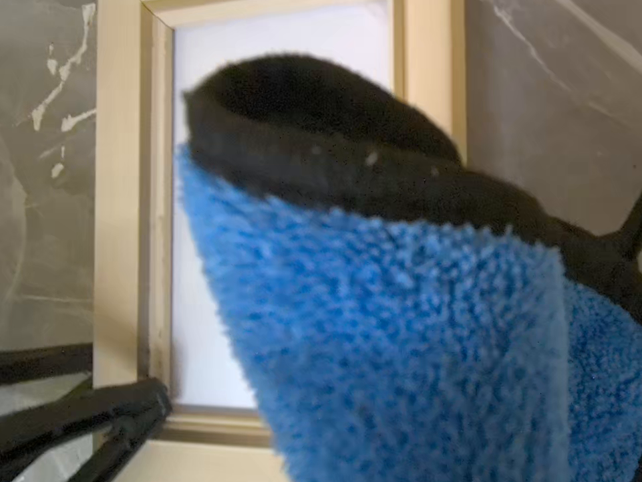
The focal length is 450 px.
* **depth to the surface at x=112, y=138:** 0.210 meters
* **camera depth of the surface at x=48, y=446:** 0.165 meters
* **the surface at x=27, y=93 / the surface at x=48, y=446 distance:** 0.166 meters
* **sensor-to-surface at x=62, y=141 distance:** 0.250 meters
